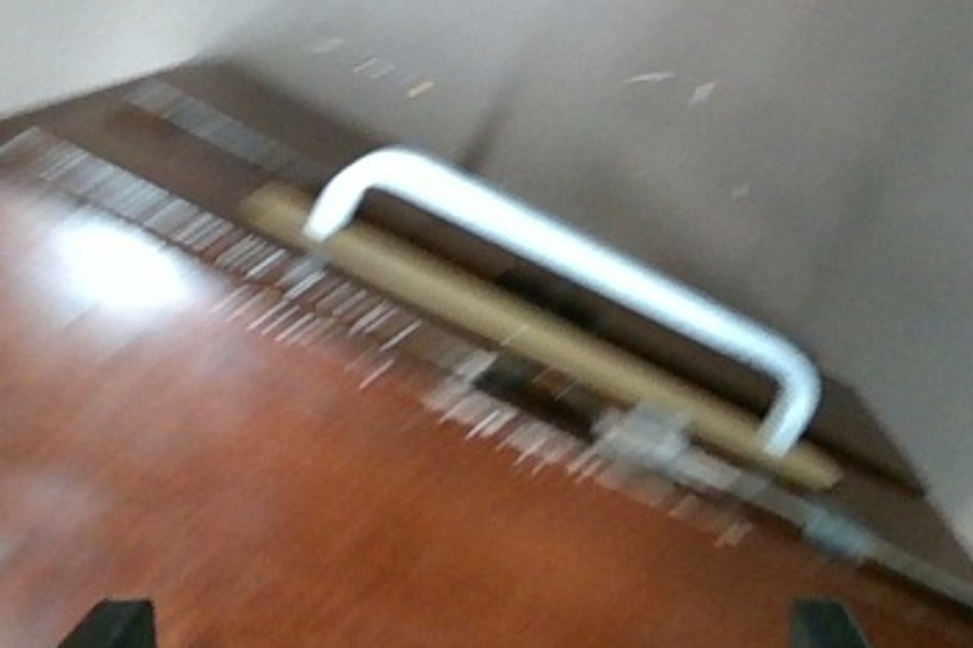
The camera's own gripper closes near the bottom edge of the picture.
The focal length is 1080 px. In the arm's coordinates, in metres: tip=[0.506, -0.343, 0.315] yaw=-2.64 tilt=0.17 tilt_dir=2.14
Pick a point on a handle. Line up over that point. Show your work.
Handle: pixel (400, 170)
Spot straight below the gripper: (508, 177)
Offset right in the image: about -0.029 m
Offset up in the image: about 0.037 m
Image right, in the arm's axes = (cos(yaw), sin(yaw)) = (cos(-2.64), sin(-2.64)) = (-0.877, -0.481)
Image up, in the arm's axes = (-sin(yaw), cos(yaw)) = (0.481, -0.877)
Move = offset right * image right + offset up * image up = -0.029 * (-0.877, -0.481) + 0.037 * (0.481, -0.877) = (0.043, -0.018) m
New position = tip + move = (0.506, -0.343) + (0.043, -0.018) = (0.549, -0.361) m
Distance to move = sqrt(0.043^2 + (-0.018)^2) = 0.047 m
Lined up already (within 0.02 m)? 0.047 >= 0.02, so no
